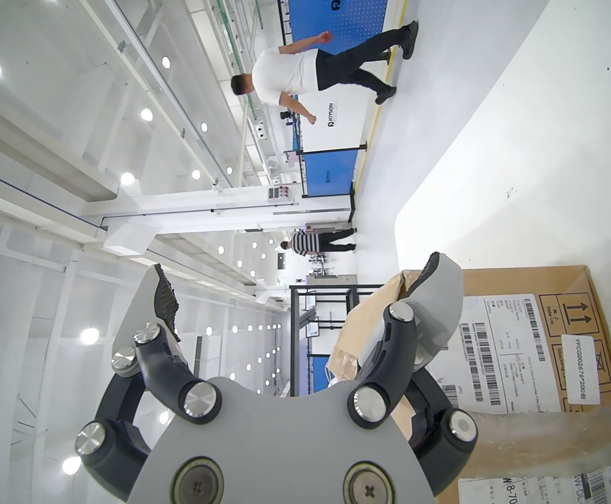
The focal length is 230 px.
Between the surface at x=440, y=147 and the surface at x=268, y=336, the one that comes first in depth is the surface at x=440, y=147.
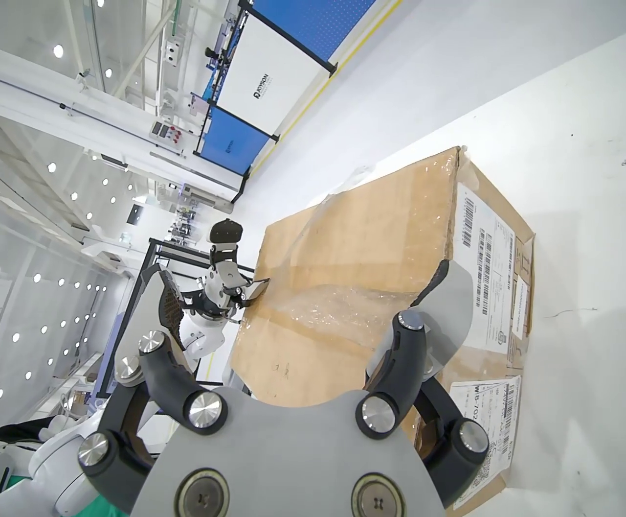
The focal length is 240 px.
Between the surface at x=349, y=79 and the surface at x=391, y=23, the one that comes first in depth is the surface at x=391, y=23.
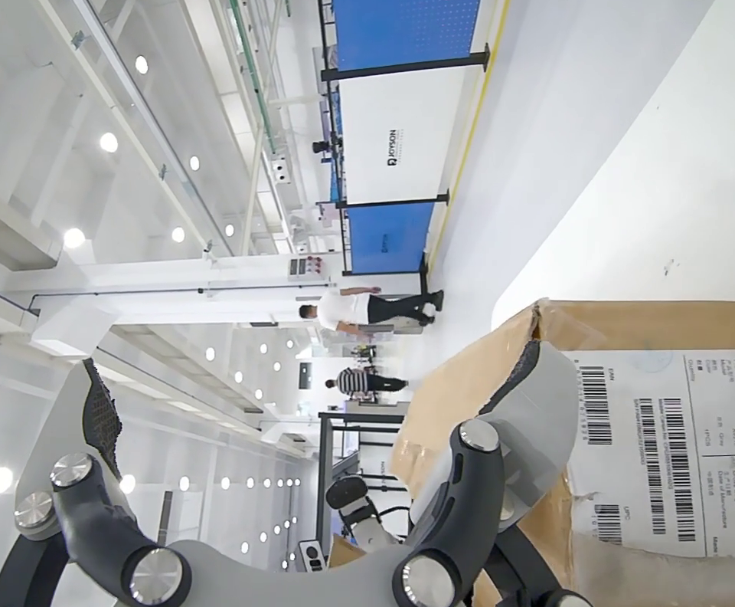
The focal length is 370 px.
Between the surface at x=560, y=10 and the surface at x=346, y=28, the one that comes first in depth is the surface at x=560, y=10.
